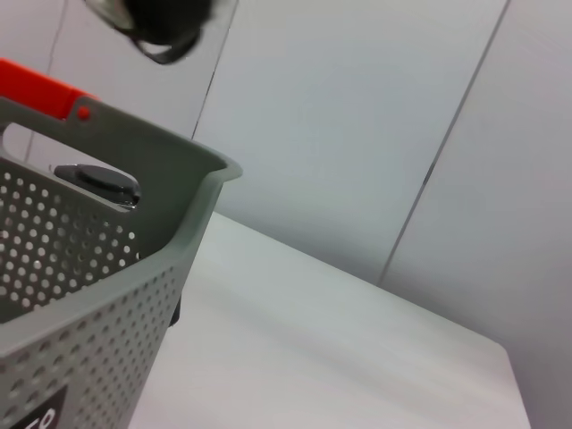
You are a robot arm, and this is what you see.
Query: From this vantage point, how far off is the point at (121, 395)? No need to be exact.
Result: 29 centimetres.
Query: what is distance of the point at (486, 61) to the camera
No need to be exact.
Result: 81 centimetres.
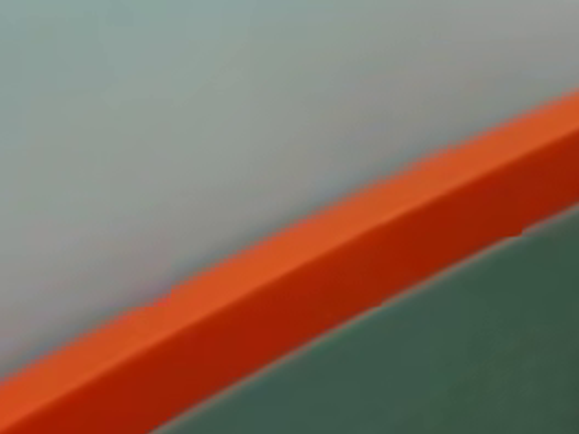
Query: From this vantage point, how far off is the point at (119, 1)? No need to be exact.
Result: 23 centimetres.
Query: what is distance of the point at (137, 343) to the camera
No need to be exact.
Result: 23 centimetres.
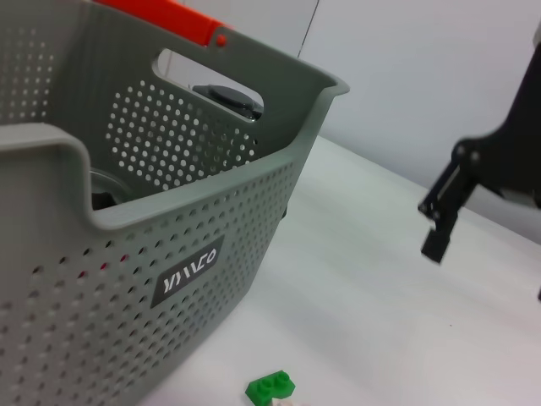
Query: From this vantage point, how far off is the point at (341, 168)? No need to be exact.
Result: 83 centimetres.
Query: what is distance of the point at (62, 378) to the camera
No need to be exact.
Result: 21 centimetres.
